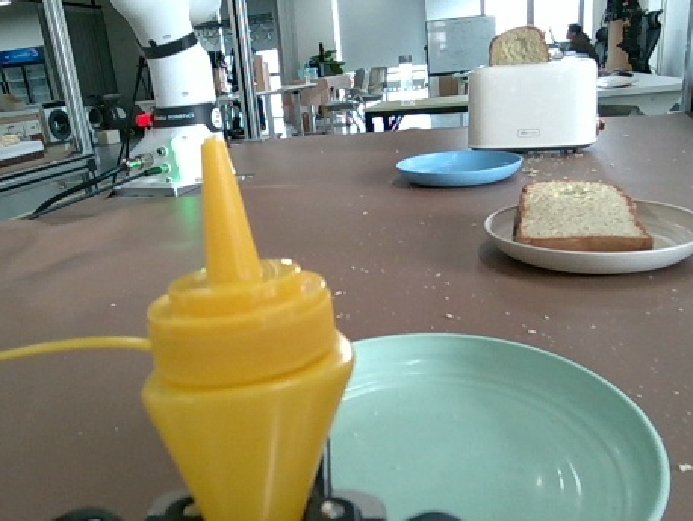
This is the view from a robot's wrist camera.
The picture puts point (123, 485) at a depth of 29 centimetres.
The picture puts point (91, 429) at a depth of 34 centimetres.
Of point (132, 359) and point (625, 249), the one nearer the lens is point (132, 359).
Of point (235, 470) and point (590, 336), the more distant from the viewpoint is point (590, 336).
